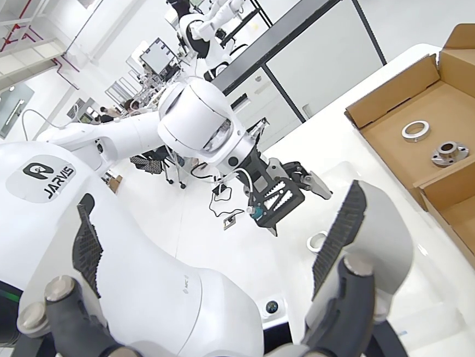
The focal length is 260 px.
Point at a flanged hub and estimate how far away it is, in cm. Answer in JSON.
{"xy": [449, 154], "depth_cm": 43.0}
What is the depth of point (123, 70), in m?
5.47
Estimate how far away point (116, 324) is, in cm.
36.8
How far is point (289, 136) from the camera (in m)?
0.88
